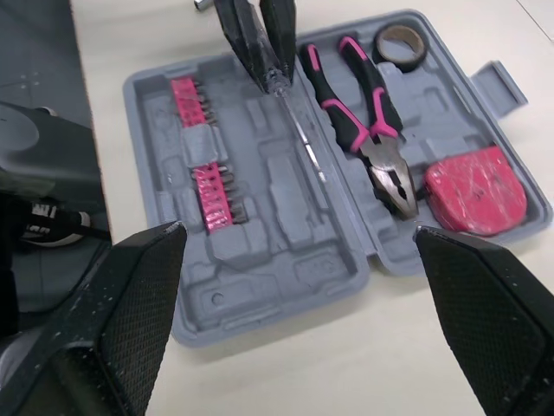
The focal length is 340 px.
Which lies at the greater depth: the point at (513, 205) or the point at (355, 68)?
The point at (355, 68).
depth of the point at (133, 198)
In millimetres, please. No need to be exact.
Around 237 mm.
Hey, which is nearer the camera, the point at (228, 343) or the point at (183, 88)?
The point at (228, 343).
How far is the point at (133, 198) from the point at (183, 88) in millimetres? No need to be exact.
Around 89 mm.
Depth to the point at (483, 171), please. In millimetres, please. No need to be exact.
Around 224 mm.
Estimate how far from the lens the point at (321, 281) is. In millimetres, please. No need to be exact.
Around 205 mm.
